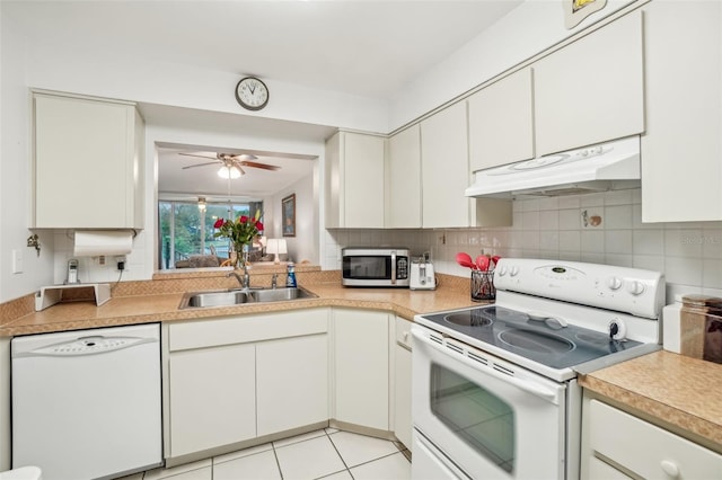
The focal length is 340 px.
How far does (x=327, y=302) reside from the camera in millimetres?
2051

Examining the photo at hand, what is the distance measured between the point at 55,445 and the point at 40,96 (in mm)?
1727

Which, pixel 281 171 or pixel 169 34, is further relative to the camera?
pixel 281 171

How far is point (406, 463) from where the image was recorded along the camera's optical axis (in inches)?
71.1

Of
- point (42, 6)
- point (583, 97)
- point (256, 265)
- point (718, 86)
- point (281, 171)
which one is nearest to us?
point (718, 86)

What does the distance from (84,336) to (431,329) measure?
1.63 metres

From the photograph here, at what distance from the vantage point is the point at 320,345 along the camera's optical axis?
206 centimetres

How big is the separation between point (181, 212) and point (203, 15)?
6601 mm

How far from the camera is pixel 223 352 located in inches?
72.1

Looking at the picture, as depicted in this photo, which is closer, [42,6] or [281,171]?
[42,6]

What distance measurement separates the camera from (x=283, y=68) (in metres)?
2.11

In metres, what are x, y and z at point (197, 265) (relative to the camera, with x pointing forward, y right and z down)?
(6.01, -2.91, 0.45)

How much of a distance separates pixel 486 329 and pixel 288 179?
17.7 ft

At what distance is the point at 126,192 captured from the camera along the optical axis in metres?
1.91

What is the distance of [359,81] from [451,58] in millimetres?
640

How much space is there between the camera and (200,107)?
207 centimetres

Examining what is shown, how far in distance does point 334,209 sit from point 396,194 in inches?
18.9

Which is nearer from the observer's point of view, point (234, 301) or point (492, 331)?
point (492, 331)

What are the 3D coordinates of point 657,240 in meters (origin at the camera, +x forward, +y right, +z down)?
(1.32, 1.16, 0.00)

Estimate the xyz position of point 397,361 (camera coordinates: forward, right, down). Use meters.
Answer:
(1.88, 0.21, 0.68)

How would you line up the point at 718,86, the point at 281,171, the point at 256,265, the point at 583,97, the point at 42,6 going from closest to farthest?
the point at 718,86, the point at 583,97, the point at 42,6, the point at 256,265, the point at 281,171

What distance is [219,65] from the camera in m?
2.07

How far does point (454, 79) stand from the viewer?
6.33 feet
